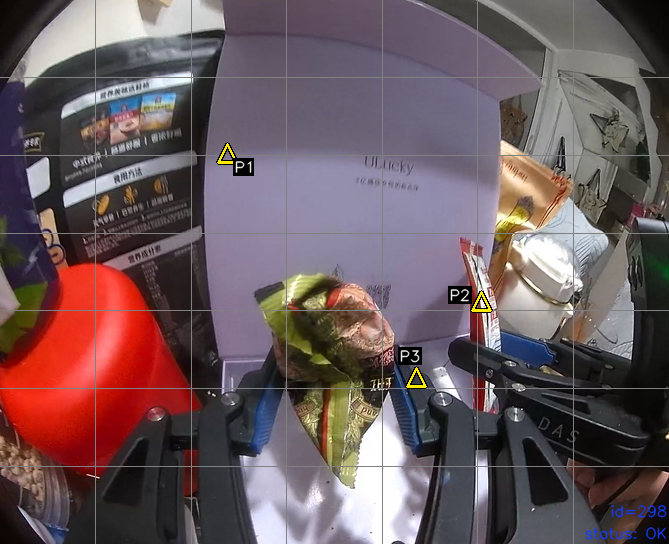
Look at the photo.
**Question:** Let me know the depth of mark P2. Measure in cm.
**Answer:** It's roughly 13.5 centimeters from the lens.

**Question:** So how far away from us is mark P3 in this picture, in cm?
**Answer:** Somewhere near 8.9 centimeters.

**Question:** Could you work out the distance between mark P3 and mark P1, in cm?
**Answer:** Close to 14.6 centimeters.

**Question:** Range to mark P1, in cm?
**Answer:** The depth is 12.3 centimeters.

